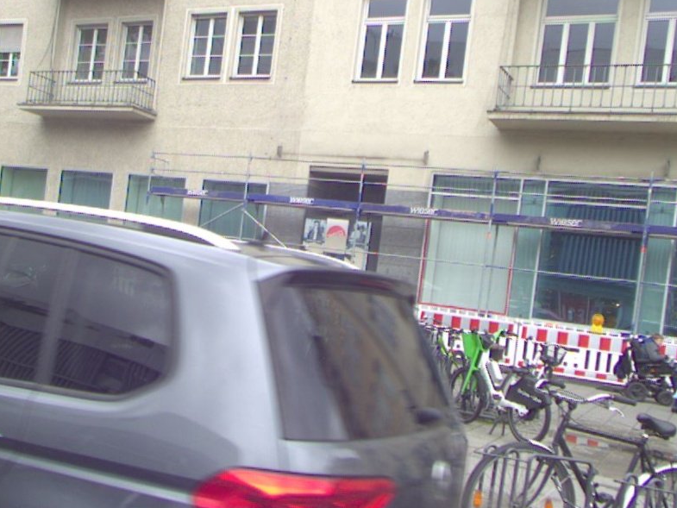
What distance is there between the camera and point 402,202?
21009 millimetres

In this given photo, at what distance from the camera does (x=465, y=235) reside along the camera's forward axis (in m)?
21.2

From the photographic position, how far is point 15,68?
102 ft

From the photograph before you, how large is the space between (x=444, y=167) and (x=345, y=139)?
2.82 metres

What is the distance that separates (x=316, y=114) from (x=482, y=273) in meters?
5.72

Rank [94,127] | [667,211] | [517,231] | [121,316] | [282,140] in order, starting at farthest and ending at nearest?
[94,127], [282,140], [517,231], [667,211], [121,316]

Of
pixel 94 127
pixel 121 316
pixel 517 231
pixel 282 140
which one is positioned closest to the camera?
pixel 121 316

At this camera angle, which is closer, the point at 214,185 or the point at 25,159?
the point at 214,185

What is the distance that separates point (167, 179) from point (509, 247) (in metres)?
9.58

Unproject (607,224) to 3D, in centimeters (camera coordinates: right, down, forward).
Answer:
(541, -56, 1822)

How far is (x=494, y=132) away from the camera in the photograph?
2030 cm

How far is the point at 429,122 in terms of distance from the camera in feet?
68.9

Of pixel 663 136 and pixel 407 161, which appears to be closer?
pixel 663 136

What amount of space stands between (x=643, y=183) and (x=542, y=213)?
2101mm

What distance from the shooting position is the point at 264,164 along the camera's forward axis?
74.3ft

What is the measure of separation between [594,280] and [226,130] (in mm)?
10208

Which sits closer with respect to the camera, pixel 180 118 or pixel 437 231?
pixel 437 231

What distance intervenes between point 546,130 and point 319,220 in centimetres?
579

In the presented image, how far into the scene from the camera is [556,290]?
19.2 m

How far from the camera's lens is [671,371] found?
53.0ft

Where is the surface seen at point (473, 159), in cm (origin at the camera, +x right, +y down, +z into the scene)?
(307, -210, 2044)

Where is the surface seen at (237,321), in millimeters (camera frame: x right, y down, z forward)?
(-264, 168, 2185)

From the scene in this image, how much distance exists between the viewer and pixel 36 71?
2619 cm
